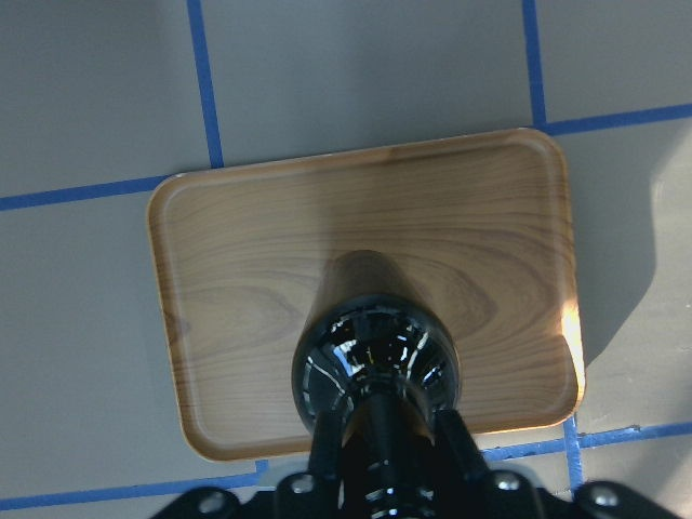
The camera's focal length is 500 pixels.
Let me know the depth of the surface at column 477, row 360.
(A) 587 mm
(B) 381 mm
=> (B)
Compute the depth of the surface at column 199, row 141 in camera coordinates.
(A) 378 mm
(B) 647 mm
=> (A)
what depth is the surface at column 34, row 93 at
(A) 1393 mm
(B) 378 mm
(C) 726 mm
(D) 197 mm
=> (B)
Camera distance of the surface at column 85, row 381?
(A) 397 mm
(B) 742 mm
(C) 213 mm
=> (A)
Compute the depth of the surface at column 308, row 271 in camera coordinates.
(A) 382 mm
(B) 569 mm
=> (A)
